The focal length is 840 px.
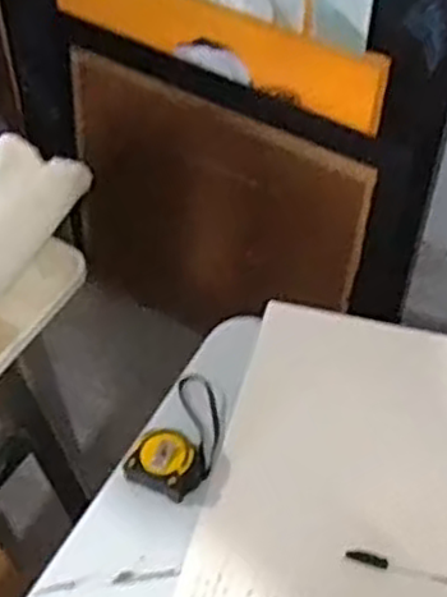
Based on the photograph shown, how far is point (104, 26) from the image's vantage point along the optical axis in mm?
1562

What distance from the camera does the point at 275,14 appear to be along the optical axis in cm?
139.4

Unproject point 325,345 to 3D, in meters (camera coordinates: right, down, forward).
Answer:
(0.114, 0.054, 0.940)

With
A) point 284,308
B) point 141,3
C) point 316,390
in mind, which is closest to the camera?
point 316,390

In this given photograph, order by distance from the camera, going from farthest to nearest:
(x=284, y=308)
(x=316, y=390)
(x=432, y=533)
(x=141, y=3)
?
(x=141, y=3), (x=284, y=308), (x=316, y=390), (x=432, y=533)

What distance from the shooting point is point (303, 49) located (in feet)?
4.560

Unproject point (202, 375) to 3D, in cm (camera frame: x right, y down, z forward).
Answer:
(-2.3, 8.8, 95.0)

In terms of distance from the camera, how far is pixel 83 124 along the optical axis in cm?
168.1

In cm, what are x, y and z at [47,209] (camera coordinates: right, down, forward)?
(-18.9, -9.2, 96.2)

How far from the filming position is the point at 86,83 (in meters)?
1.631

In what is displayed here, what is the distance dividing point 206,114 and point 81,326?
0.484m

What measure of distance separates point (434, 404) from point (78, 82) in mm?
1021

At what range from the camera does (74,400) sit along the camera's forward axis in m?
1.709

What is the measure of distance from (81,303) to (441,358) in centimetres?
94.8

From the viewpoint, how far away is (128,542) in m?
0.836

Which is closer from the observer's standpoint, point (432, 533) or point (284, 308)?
point (432, 533)

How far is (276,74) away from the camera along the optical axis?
56.32 inches

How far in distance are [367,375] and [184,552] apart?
0.912 ft

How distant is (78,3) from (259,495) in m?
1.037

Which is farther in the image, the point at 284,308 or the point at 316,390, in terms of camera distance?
the point at 284,308

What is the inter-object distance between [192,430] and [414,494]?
25.1 centimetres

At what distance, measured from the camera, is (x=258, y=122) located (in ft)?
4.830
